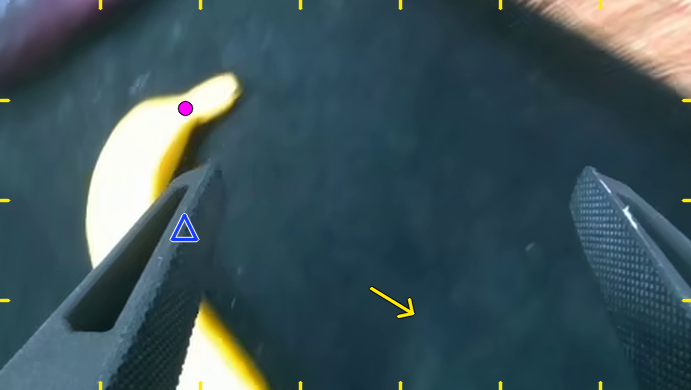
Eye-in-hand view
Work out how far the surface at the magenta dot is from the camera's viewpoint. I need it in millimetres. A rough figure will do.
About 249 millimeters
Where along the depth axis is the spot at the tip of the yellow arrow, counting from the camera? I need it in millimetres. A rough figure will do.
About 244 millimeters
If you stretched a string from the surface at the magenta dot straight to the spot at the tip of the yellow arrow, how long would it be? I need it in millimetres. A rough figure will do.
About 155 millimeters
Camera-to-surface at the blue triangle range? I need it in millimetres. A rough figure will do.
About 102 millimeters
